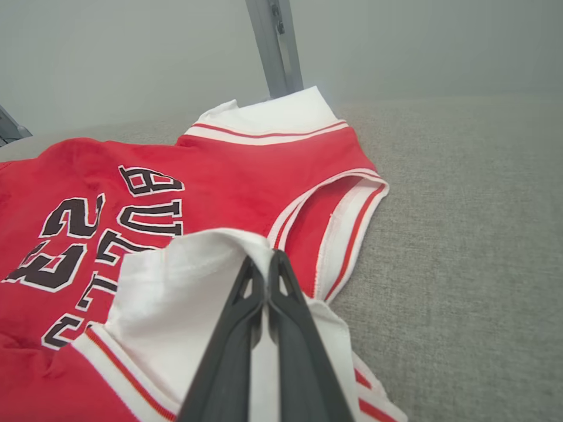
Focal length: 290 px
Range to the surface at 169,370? 12.3 cm
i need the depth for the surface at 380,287 14.8 cm
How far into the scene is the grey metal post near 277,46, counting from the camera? 55.3 cm
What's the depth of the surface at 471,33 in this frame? 45.1 cm
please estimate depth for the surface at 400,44 49.2 cm
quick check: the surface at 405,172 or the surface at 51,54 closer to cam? The surface at 405,172
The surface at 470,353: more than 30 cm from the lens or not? No
